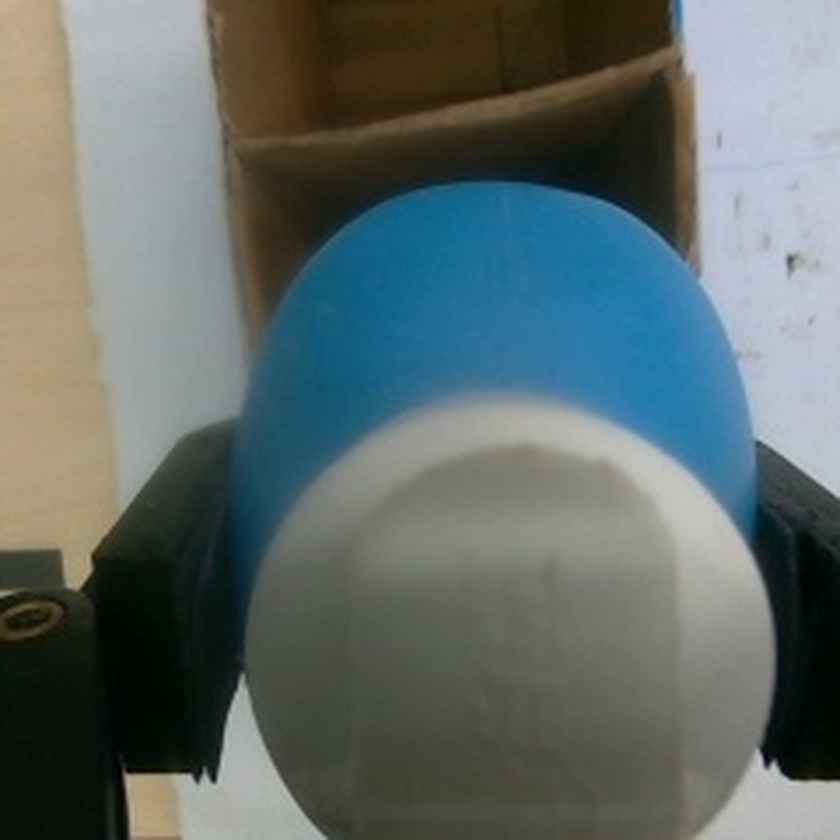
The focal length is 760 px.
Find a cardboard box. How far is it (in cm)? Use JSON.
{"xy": [390, 96], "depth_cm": 31.3}
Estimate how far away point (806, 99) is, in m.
0.299
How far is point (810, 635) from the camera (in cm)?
7.3
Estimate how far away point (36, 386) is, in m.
0.365
